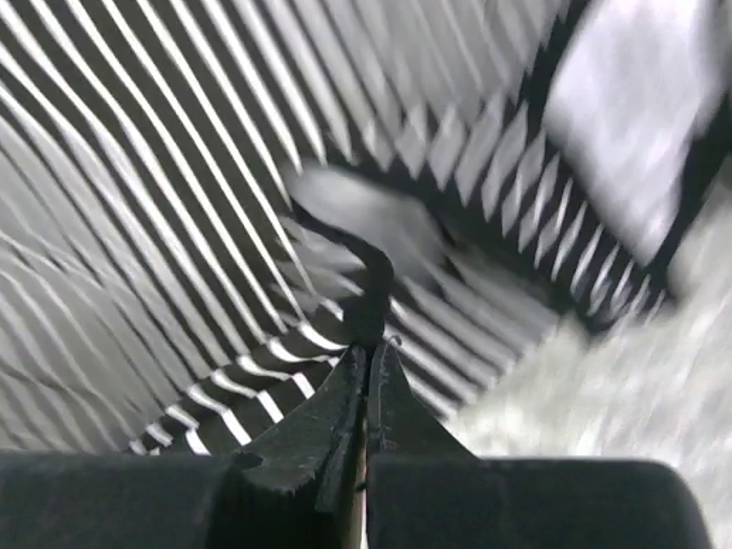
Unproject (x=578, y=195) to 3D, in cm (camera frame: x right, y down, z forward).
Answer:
(8.1, -3.0, 21.0)

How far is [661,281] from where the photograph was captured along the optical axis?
0.223m

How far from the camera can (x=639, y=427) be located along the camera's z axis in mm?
247

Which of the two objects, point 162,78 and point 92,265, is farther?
point 92,265

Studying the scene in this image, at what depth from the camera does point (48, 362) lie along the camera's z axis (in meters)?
0.231

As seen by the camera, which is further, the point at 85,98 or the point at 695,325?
the point at 695,325

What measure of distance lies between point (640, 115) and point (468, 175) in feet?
0.219

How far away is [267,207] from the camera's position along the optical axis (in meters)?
0.213

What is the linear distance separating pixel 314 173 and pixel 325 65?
3.8 centimetres

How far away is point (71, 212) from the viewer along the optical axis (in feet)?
0.697

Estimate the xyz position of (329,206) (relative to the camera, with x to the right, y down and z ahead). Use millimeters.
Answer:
(-14, -26, 214)

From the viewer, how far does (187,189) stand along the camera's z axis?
210mm

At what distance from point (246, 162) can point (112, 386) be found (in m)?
0.111

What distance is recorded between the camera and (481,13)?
0.193 m

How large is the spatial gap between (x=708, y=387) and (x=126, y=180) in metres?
0.259

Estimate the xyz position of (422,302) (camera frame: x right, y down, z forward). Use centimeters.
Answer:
(2.3, 1.2, 22.6)

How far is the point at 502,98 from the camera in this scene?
202 millimetres

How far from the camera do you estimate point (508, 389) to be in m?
0.239

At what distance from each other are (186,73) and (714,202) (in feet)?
0.676

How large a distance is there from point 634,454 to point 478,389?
85 millimetres

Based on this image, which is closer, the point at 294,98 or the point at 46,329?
the point at 294,98
